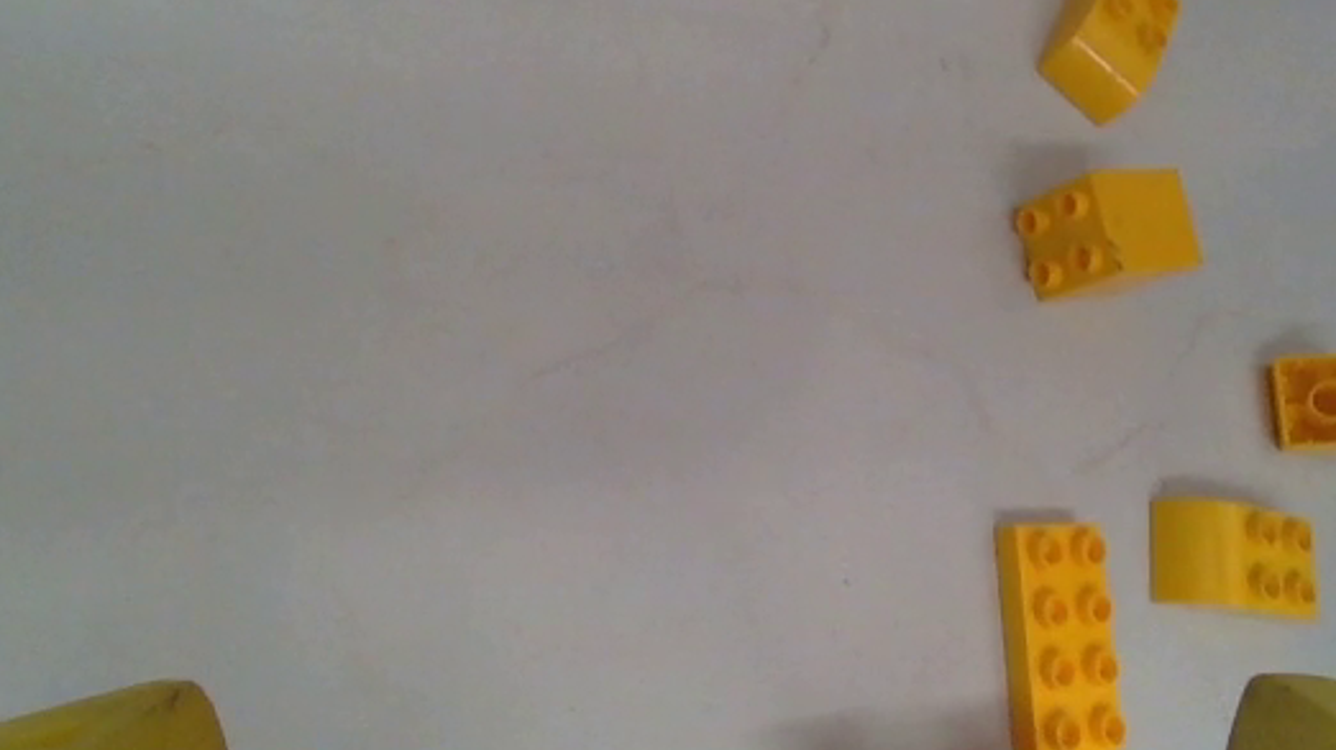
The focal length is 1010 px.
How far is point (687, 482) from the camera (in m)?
0.247
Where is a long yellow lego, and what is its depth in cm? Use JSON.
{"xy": [1050, 564], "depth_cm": 27.4}
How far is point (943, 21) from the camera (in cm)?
31.9
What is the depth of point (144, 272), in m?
0.204
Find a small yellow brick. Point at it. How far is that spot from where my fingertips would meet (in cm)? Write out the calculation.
Where the fingertips would meet: pixel (724, 731), depth ≈ 9.4 cm
Small yellow brick: pixel (1237, 556), depth ≈ 29.8 cm
Forward = object depth - fingertip depth = 29.8 - 9.4 = 20.4 cm
Right of the fingertips ≈ 15.6 cm
Down from the fingertips ≈ 2.5 cm
Total distance = sqrt(forward^2 + right^2 + down^2) = sqrt(20.4^2 + 15.6^2 + 2.5^2) = 25.8 cm
